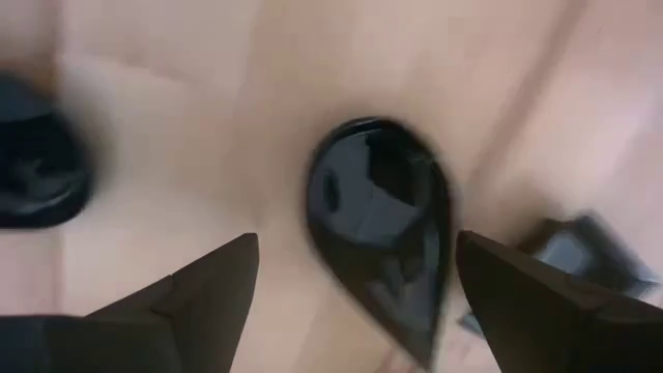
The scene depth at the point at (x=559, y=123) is 12 cm.
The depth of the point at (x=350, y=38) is 10 cm.
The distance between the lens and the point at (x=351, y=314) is 14 cm.
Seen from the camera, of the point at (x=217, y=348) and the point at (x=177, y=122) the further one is the point at (x=177, y=122).
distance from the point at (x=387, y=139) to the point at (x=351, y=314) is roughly 8 cm
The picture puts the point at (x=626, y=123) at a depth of 12 cm.
